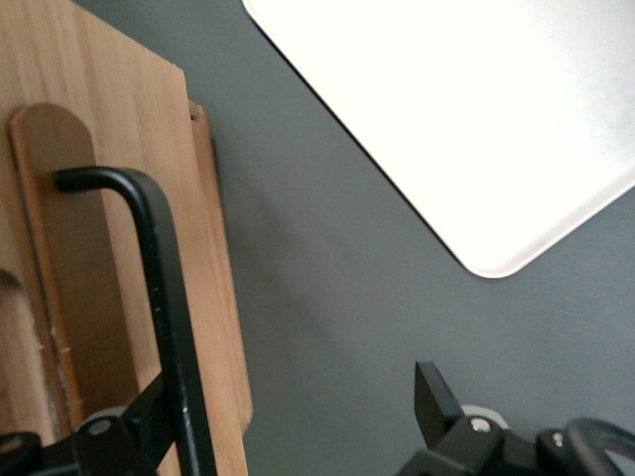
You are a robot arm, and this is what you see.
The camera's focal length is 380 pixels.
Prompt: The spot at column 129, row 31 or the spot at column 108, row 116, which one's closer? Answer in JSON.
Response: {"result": "spot at column 108, row 116"}

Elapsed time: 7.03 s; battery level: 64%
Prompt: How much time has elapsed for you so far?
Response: 7.03 s have elapsed.

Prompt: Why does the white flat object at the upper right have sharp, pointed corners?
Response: Its visible corners aren't sharp and pointed; they are rounded.

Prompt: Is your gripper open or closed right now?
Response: My gripper looks open, with its two fingers well apart at the bottom of the view.

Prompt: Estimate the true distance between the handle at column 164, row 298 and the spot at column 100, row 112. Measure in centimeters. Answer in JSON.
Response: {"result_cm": 10}

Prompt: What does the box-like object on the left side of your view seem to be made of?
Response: It seems to be made of light-coloured wood.

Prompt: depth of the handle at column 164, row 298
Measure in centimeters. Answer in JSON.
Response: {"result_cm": 12}

